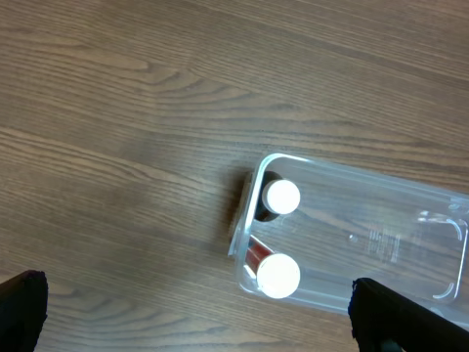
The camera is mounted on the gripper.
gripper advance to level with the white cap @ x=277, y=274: 11.6cm
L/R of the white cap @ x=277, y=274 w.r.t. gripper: right
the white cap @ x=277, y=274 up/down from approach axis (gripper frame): down 10.3cm
